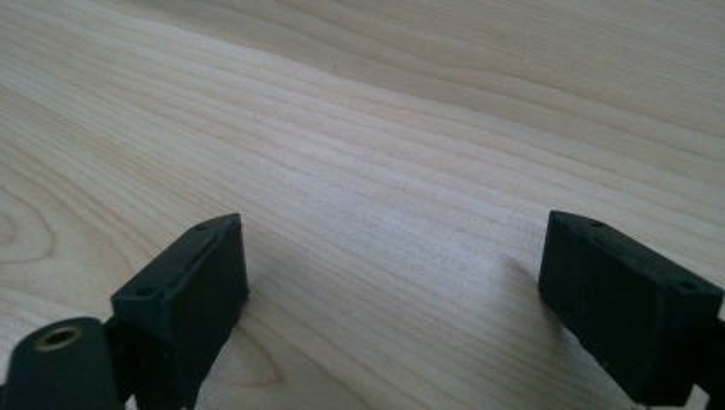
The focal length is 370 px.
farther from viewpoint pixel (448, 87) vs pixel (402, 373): pixel (448, 87)
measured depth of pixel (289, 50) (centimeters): 14.9
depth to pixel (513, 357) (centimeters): 9.5
